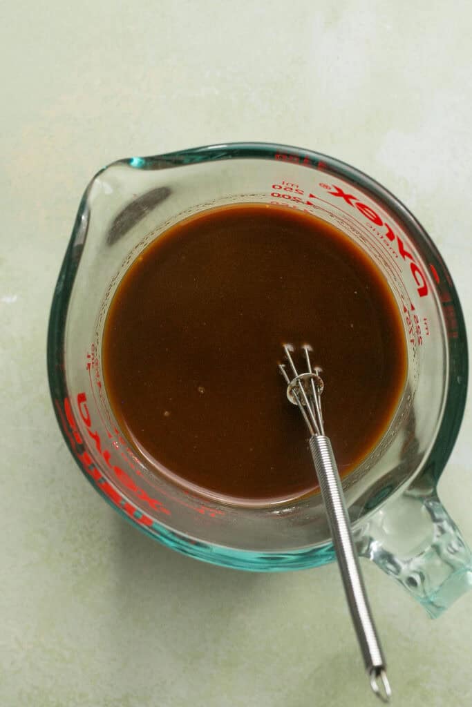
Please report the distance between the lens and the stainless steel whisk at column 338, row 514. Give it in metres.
Somewhere near 0.319 m.

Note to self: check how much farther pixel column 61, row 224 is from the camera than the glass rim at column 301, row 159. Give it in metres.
About 0.057 m further away.

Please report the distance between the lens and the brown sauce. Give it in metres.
0.374 m.

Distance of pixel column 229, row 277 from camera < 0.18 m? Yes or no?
No.

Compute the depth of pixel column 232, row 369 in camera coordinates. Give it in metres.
0.373 m or so.

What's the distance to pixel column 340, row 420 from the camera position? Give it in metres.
It's roughly 0.375 m from the lens.

